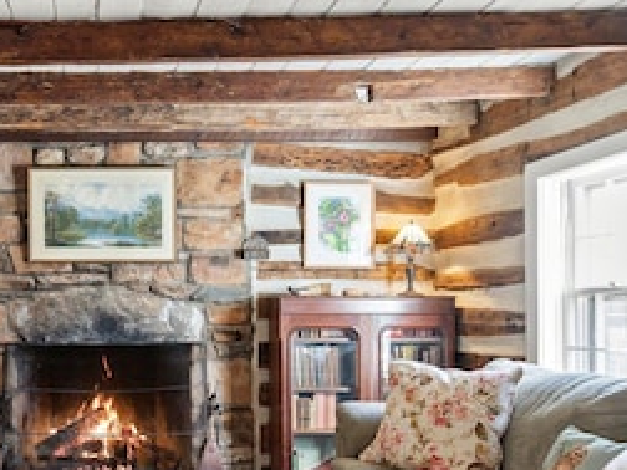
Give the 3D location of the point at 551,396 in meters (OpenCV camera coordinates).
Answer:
(0.94, 0.69, 3.43)

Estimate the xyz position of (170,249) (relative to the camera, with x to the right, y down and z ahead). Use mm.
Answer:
(-938, 97, 4964)

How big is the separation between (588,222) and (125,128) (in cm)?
245

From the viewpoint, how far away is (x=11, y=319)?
186 inches

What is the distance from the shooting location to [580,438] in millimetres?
2984

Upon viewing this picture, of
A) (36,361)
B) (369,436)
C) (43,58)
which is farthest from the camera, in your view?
(36,361)

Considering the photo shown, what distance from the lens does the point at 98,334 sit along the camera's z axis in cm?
480

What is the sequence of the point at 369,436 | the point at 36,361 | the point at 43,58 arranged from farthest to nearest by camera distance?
the point at 36,361
the point at 369,436
the point at 43,58

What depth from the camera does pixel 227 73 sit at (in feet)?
13.3

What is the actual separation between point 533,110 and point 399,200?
1.22 metres

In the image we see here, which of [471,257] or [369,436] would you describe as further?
[471,257]

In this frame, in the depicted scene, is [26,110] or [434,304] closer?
[26,110]

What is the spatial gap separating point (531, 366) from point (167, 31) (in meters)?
2.28

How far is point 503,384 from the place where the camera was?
3613mm

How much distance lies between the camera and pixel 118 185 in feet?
16.2

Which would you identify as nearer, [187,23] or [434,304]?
[187,23]

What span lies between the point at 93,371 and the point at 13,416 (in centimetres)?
60

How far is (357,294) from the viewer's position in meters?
5.20

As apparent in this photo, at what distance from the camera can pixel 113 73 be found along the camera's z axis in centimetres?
390

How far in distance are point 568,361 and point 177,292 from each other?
7.50 feet

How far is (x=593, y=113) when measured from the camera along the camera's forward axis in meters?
4.12

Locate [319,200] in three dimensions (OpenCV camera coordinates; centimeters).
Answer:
(0, -22, 535)

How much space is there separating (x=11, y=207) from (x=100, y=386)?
132 centimetres
